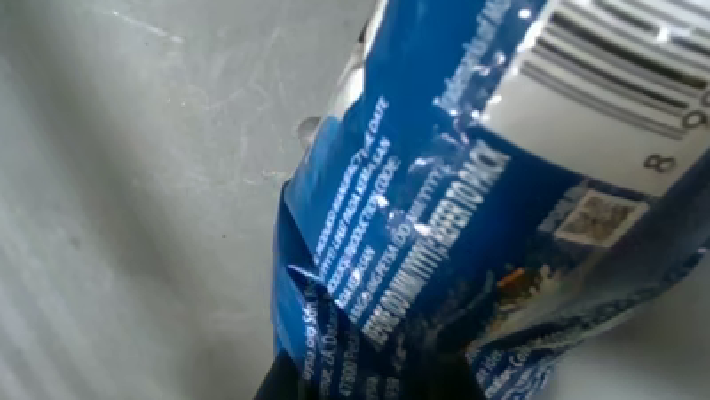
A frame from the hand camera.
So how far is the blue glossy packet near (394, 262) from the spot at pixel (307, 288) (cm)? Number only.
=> 1.4
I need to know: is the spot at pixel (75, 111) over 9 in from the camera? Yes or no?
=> No.
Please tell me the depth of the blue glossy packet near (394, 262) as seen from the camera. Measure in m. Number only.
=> 0.064
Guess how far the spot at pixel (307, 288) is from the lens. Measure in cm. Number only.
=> 7.3
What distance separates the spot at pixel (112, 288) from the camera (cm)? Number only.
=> 12.5
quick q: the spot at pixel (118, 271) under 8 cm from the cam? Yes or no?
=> No.
